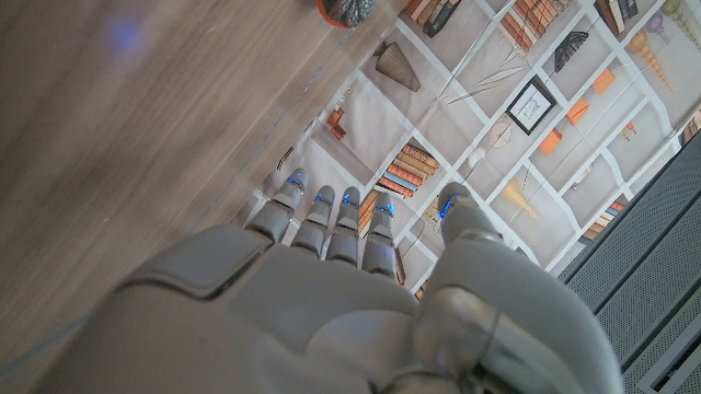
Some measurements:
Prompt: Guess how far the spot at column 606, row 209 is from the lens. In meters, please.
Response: 0.745 m

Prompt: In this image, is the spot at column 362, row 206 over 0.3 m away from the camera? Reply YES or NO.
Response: YES

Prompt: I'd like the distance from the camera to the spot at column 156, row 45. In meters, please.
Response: 0.101 m

